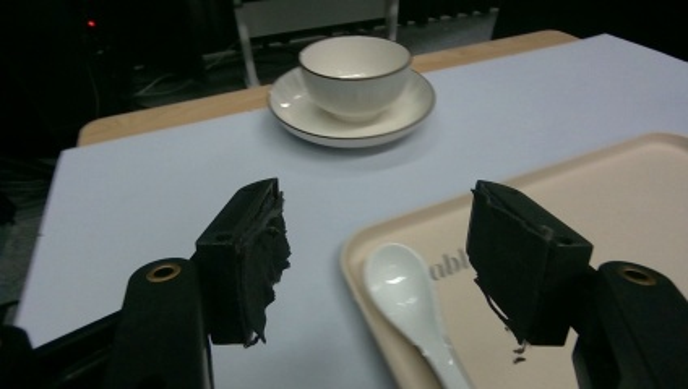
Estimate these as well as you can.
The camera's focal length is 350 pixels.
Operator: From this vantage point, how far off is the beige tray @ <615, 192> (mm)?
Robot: 310 mm
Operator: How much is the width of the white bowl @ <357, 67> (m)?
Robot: 0.101 m
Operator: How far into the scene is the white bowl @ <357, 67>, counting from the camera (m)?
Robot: 0.403 m
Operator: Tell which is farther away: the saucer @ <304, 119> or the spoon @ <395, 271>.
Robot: the saucer
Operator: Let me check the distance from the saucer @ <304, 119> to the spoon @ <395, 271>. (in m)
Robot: 0.208 m
